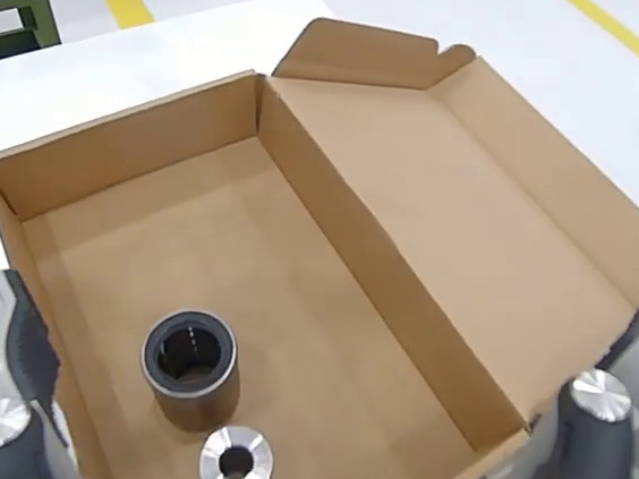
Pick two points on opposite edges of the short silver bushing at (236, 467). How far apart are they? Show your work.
Physical size ≈ 3.7 cm
Edges: (199, 467), (272, 467)
Size in the image = 272 − 199 = 73 px
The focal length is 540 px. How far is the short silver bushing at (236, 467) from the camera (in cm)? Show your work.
Depth = focal length × physical size ÷ size in the image = 540 × 3.7 ÷ 73 = 27.4 cm
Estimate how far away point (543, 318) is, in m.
0.350
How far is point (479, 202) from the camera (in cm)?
42.6
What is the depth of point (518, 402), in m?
0.290
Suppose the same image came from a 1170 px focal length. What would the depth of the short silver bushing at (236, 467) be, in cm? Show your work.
Depth = focal length × physical size ÷ size in the image = 1170 × 3.7 ÷ 73 = 59.3 cm
